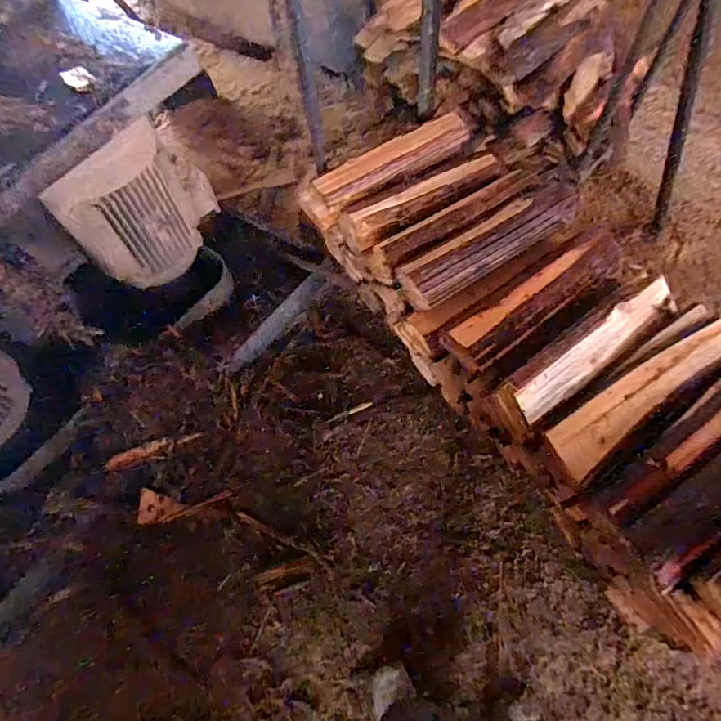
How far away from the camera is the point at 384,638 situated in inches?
48.25

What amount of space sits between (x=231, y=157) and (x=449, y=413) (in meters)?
1.529

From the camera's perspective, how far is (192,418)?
4.744 ft

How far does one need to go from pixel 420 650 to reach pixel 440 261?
1.022 metres

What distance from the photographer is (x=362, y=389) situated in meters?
1.568

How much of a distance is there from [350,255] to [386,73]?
966 mm

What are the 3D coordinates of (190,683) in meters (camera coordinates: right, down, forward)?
(-0.453, 0.859, 1.228)

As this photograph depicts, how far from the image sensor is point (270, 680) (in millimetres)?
1208

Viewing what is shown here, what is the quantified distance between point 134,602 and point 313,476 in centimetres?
60.3

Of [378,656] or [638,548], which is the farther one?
[378,656]

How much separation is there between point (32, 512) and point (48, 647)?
1.207ft

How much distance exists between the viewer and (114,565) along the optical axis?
52.61 inches

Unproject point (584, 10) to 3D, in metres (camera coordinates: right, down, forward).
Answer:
(0.810, -1.269, 1.674)

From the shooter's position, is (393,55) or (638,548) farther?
(393,55)

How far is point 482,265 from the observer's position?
117.8 cm

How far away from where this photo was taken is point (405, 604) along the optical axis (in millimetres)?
1272

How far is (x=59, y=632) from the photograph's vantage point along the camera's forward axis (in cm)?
127.3

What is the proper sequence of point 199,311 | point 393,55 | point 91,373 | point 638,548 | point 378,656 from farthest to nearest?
1. point 393,55
2. point 199,311
3. point 91,373
4. point 378,656
5. point 638,548

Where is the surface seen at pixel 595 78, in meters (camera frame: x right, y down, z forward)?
(0.847, -1.018, 1.666)

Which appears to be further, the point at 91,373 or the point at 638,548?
the point at 91,373

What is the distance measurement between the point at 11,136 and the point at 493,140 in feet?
5.069

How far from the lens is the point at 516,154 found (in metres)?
1.731

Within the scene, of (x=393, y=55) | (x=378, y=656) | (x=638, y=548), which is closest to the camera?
(x=638, y=548)
